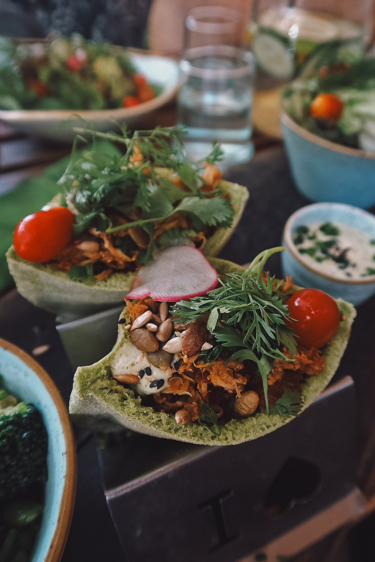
[request] Depth estimate for the fresh herb garnish at (140,184), please. In inches, please.
[reply] The camera is 8.6 inches from the fresh herb garnish at (140,184).
[request] what depth is the drinking glass at (216,102) at
In inches, please.
[reply] Around 14.2 inches.
[request] Is the radish slice at (175,276) less than 15 inches out from the lens? Reply YES or NO.
[reply] YES.
